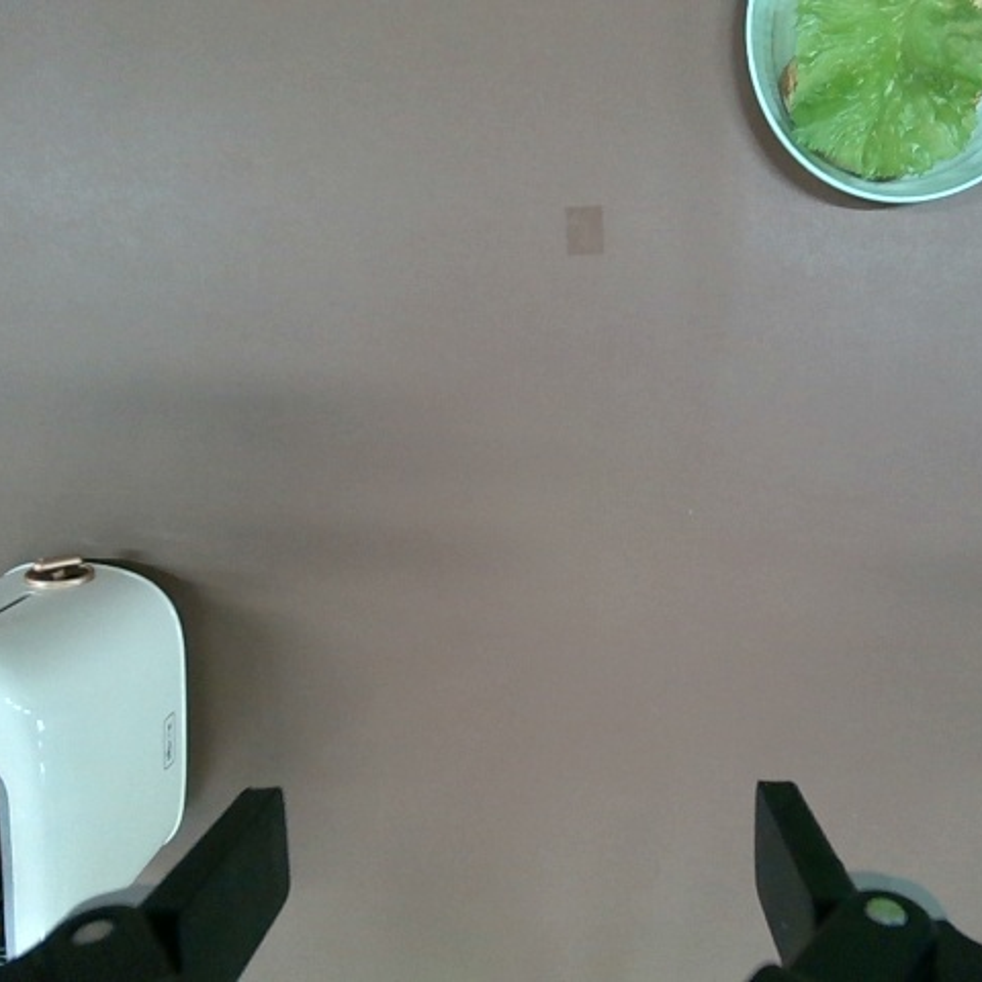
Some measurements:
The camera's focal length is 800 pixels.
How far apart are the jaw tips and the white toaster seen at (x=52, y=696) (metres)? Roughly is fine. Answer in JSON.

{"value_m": 0.39}

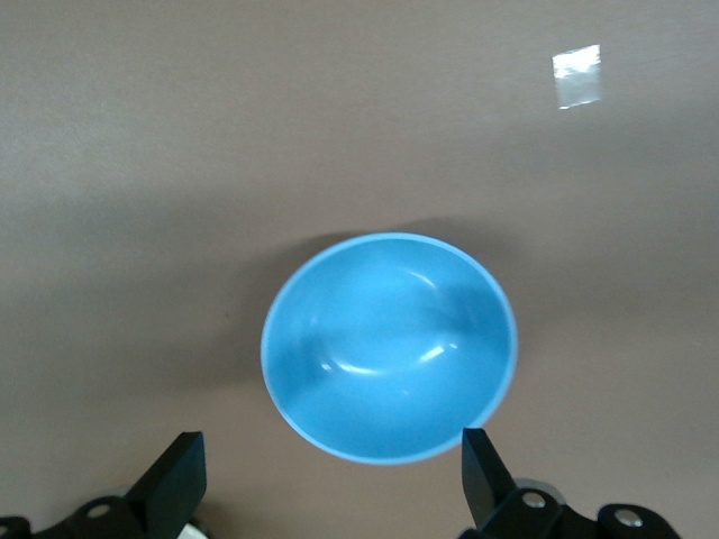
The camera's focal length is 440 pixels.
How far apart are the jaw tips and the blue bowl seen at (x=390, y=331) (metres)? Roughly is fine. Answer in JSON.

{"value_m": 0.12}

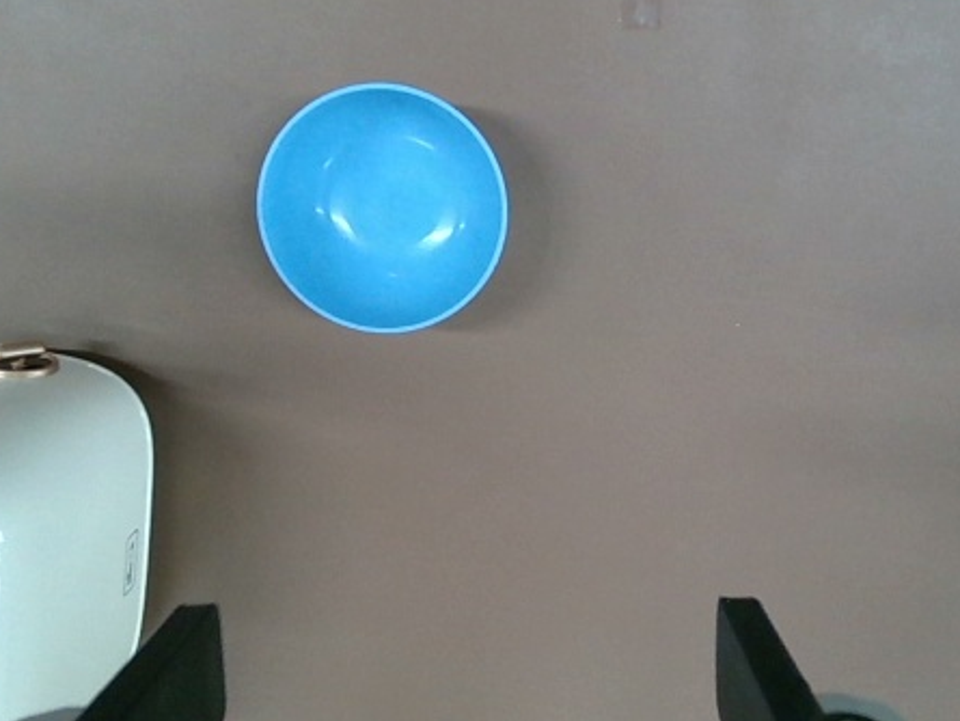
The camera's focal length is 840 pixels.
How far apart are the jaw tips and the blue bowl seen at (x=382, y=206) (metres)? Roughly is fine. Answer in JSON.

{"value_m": 0.36}

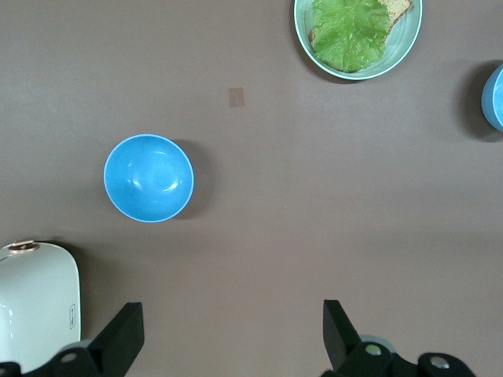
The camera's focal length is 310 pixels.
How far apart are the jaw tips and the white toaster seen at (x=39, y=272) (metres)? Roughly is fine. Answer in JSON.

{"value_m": 0.41}

